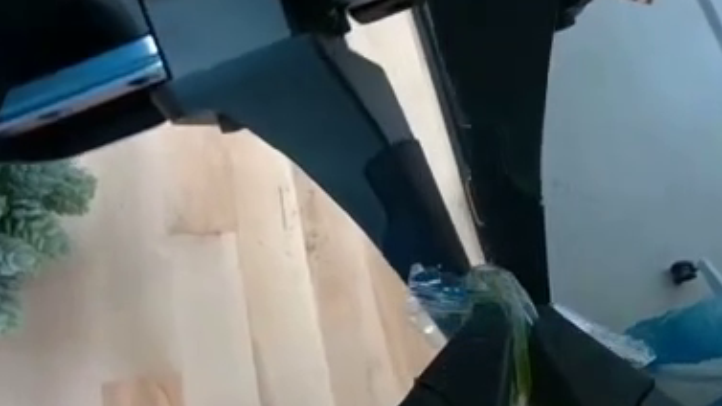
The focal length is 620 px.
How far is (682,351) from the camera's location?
3.758ft

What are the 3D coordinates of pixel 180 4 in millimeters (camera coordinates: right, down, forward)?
(-28, -31, 105)

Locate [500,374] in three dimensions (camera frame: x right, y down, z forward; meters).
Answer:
(0.018, 0.021, 0.075)

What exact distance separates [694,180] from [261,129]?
6.304ft

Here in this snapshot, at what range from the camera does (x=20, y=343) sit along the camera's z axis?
15.30 inches

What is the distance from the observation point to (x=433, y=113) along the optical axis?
549 mm

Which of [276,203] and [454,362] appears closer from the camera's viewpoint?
[454,362]

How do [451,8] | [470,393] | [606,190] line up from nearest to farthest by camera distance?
[470,393] → [451,8] → [606,190]

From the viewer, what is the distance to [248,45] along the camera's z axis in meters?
0.101

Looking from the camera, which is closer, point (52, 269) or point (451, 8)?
point (451, 8)

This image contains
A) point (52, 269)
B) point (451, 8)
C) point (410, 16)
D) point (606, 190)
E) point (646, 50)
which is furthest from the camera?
point (646, 50)

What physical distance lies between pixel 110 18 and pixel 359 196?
5.8cm

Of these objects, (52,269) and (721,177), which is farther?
(721,177)

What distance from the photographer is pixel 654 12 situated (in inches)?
83.09

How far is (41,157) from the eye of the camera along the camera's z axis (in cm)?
15.3

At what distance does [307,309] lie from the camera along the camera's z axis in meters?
0.437

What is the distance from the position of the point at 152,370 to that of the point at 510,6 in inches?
14.21

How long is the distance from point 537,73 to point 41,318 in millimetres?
379

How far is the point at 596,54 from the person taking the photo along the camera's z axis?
6.252 feet

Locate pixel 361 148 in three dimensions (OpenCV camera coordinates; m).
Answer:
(0.000, -0.009, 0.108)

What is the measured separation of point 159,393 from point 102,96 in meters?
0.303

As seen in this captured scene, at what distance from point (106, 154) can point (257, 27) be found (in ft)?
1.274

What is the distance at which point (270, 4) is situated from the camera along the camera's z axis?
0.100 meters
